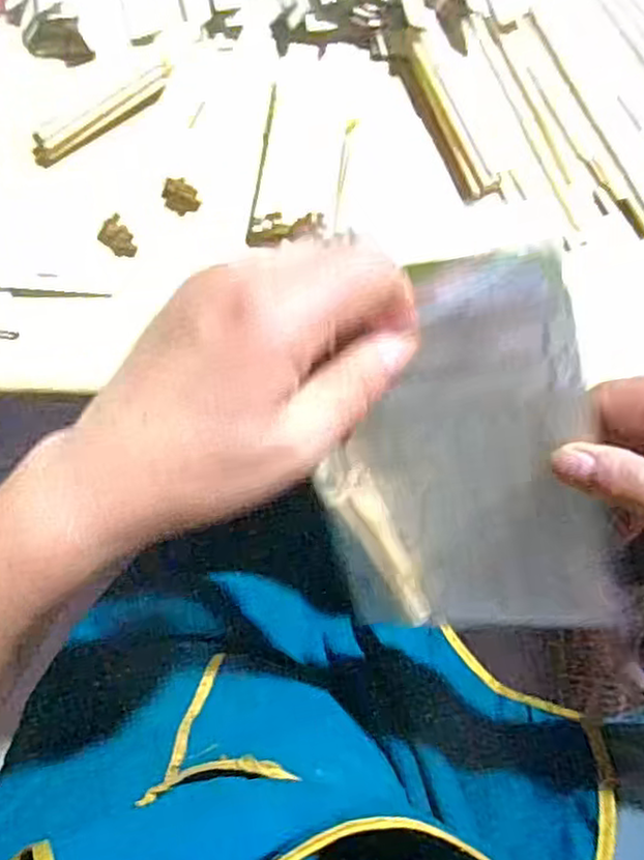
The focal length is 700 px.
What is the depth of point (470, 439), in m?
0.331
